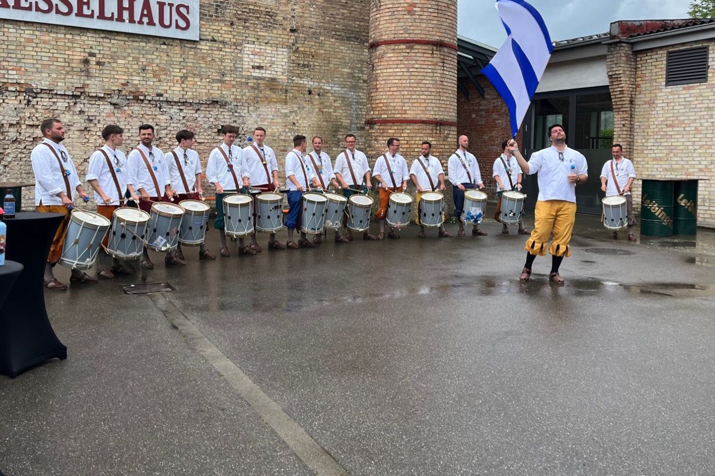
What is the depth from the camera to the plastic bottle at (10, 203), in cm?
465.2
